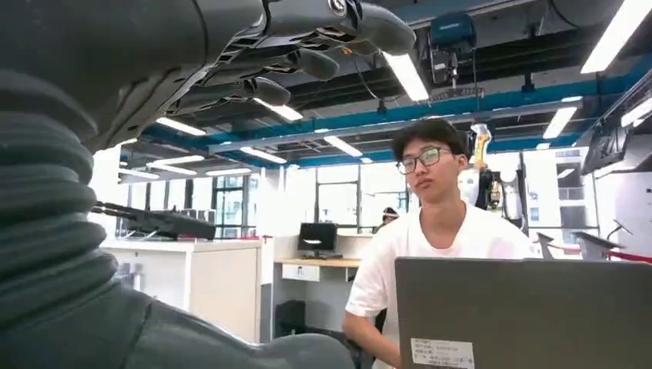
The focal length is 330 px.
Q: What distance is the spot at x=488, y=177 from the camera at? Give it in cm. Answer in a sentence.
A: The spot at x=488, y=177 lies at roughly 187.4 centimeters from the camera.
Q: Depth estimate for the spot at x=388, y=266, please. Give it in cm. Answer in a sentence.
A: The distance between the lens and the spot at x=388, y=266 is 89.9 centimeters.
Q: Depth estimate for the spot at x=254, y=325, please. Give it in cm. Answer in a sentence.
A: Looking through the camera, the spot at x=254, y=325 is about 71.3 centimeters away.
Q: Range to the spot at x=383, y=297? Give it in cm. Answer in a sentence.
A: From the viewpoint of this photo, the spot at x=383, y=297 is 90.9 centimeters away.
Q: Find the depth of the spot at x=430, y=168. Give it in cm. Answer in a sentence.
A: In camera coordinates, the spot at x=430, y=168 has a depth of 78.4 centimeters.
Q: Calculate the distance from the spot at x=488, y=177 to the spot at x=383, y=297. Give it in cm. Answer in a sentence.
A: A straight line from the spot at x=488, y=177 to the spot at x=383, y=297 would be 127.2 centimeters long.
